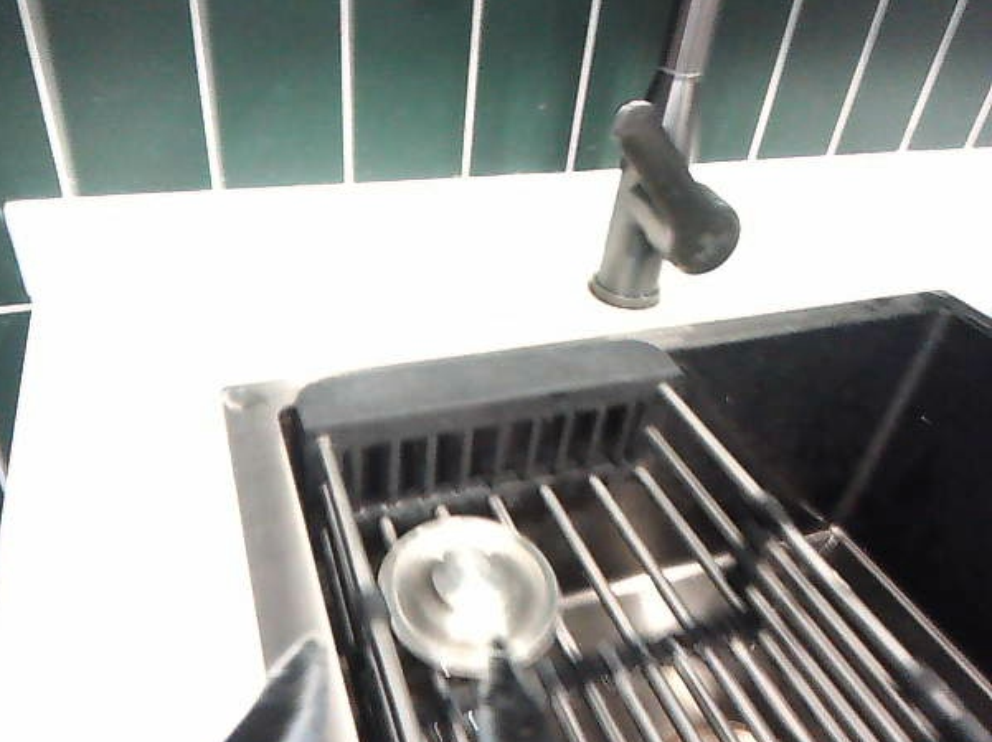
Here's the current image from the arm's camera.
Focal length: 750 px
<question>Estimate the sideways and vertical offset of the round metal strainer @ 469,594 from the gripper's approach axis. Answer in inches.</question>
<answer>right 0.1 inches; down 7.2 inches</answer>
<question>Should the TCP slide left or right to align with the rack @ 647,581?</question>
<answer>right</answer>
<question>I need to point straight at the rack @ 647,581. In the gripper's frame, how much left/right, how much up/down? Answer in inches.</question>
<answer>right 3.8 inches; down 8.4 inches</answer>
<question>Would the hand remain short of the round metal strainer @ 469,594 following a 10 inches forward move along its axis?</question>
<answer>no</answer>
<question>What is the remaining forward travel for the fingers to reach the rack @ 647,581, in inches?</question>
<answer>about 9.1 inches</answer>
